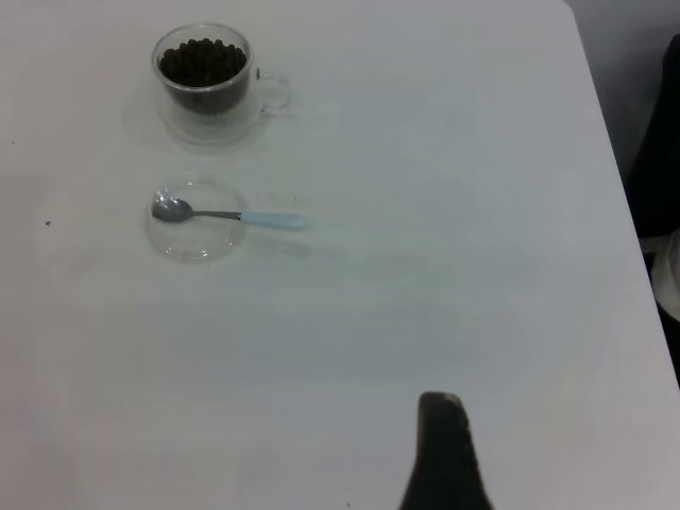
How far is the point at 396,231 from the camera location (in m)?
0.565

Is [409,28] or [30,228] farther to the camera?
[409,28]

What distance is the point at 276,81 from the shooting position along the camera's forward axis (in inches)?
25.96

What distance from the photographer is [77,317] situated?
51.4cm

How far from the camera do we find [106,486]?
44.8 centimetres

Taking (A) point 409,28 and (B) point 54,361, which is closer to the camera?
(B) point 54,361

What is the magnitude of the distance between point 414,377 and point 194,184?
0.862 feet

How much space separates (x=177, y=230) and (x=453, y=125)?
281 mm

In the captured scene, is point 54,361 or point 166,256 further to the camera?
point 166,256

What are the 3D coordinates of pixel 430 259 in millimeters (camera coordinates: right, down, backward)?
(82, -1, -550)

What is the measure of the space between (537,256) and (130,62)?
447 mm

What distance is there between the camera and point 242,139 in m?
0.617

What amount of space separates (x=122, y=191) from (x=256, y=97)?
165 mm

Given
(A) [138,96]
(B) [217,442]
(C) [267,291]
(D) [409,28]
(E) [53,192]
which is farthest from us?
(D) [409,28]

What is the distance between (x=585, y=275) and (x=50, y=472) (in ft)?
1.438

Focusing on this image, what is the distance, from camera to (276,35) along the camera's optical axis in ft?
2.283

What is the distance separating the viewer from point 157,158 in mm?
602

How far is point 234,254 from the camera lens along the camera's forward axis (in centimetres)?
54.9

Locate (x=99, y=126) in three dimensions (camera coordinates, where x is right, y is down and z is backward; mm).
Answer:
(-223, -127, -620)

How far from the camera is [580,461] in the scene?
1.520ft

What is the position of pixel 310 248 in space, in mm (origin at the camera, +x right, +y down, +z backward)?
(-20, -11, -554)

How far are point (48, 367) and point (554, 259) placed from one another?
415 millimetres

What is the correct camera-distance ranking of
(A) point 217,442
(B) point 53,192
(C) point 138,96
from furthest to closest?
(C) point 138,96, (B) point 53,192, (A) point 217,442
